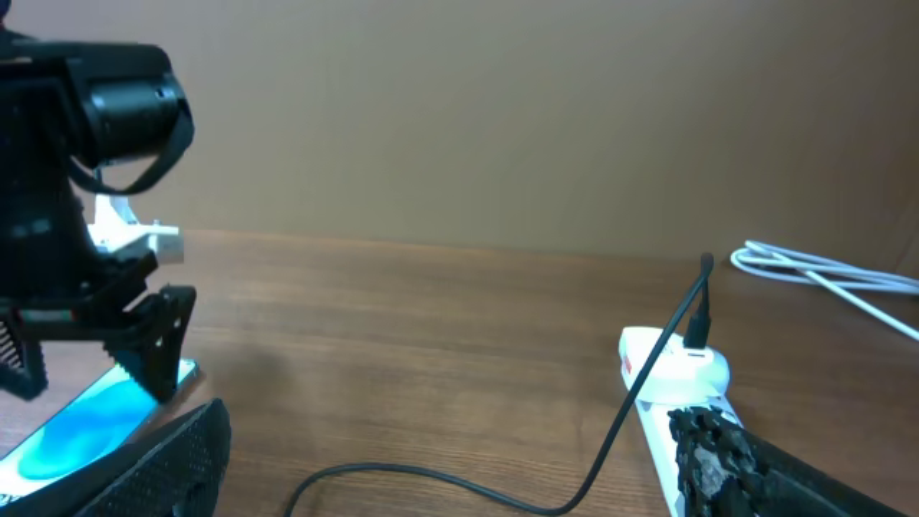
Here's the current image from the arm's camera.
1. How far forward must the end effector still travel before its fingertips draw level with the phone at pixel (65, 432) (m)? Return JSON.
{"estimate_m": 0.163}
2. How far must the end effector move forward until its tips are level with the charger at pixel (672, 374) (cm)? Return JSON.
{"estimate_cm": 19.1}
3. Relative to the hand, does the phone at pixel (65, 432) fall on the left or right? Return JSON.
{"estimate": "left"}
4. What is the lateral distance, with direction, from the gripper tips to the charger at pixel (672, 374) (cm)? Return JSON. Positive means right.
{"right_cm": 15.1}
